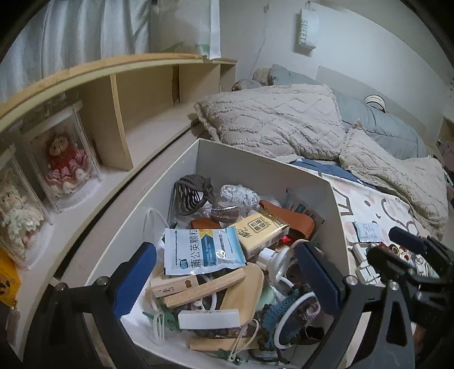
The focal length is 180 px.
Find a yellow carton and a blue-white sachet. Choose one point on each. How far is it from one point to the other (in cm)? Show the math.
Yellow carton: at (260, 231), depth ≈ 22.9 cm
Blue-white sachet: at (201, 251), depth ≈ 20.0 cm
Gap across the image ≈ 7.7 cm
Depth gap = 22.9 - 20.0 = 2.9 cm
Total distance = √(gap across the image² + depth gap²) = √(7.7² + 2.9²) = 8.2 cm
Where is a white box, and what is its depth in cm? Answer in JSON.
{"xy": [264, 167], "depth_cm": 30.8}
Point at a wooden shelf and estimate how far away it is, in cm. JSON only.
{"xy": [142, 94], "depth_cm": 62.3}
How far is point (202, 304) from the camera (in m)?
0.175
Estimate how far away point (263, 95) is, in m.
0.600
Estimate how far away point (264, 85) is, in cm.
74.6
